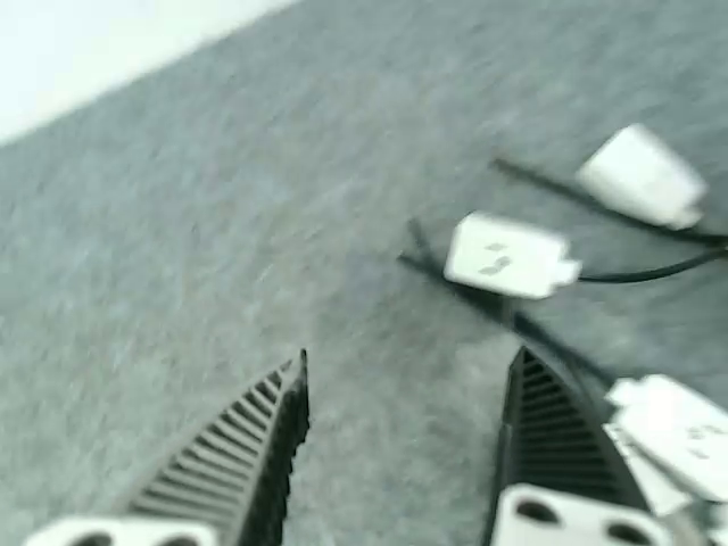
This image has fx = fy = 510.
<question>Determine the distance from the point at column 89, row 399 to the slotted socket located at column 501, row 256. Give it in meters. Digits only.</question>
<answer>0.221</answer>
<question>How far off is the slotted socket located at column 501, row 256 from whoever took this picture in meters? Digits only.</question>
<answer>0.242</answer>
<question>What's the camera depth reading for the point at column 89, row 399 in meters? Digits only.</question>
<answer>0.267</answer>
<question>Which is the more faraway one, the point at column 304, row 27 or the point at column 121, row 291?</question>
<answer>point at column 304, row 27</answer>
<question>Tell me if the point at column 373, row 51 is nearer to the camera than 0.2m. Yes or no?</question>
<answer>no</answer>
<question>Not the pixel distance, the real one: how far is the point at column 337, row 299 from the point at column 672, row 379 in meters? Digits only.</question>
<answer>0.161</answer>
<question>Which object has the greater depth, the point at column 672, row 379 or the point at column 220, row 170?</question>
<answer>point at column 220, row 170</answer>
